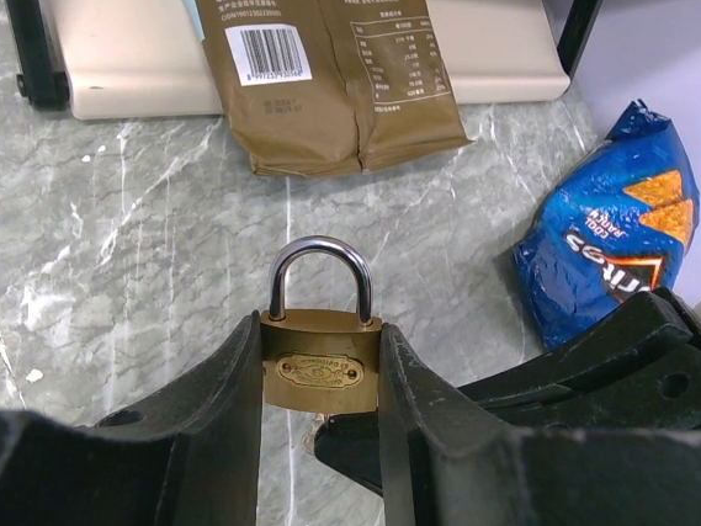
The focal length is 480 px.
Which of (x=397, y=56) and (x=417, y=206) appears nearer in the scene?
(x=397, y=56)

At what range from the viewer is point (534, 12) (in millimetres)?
496

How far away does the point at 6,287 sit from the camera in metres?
0.241

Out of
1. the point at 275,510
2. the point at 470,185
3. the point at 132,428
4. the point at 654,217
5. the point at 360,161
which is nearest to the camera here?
the point at 132,428

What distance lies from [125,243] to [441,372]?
0.800 ft

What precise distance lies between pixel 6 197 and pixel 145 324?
9.6 centimetres

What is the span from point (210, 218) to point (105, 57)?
10.4 centimetres

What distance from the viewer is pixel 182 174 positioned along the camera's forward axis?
301mm

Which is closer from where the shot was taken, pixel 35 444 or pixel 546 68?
pixel 35 444

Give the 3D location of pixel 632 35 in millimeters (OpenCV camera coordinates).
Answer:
(316, -255, 543)

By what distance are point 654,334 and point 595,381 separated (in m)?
0.022

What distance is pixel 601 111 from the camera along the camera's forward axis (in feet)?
1.888

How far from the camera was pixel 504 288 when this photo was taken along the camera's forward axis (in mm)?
430

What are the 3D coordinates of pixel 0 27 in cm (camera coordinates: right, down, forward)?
(-19.2, -12.9, 26.5)

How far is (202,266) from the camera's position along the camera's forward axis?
295mm

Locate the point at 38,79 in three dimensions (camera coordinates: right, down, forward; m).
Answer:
(-0.159, -0.093, 0.245)

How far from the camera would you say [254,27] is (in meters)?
0.274

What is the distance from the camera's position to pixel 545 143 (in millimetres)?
506

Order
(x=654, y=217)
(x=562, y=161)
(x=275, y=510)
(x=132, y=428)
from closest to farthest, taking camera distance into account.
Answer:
(x=132, y=428)
(x=275, y=510)
(x=654, y=217)
(x=562, y=161)

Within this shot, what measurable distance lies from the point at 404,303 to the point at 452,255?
6.8 centimetres

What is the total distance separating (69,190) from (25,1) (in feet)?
0.299

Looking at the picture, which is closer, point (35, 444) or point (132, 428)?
point (35, 444)

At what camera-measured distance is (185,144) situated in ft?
1.001
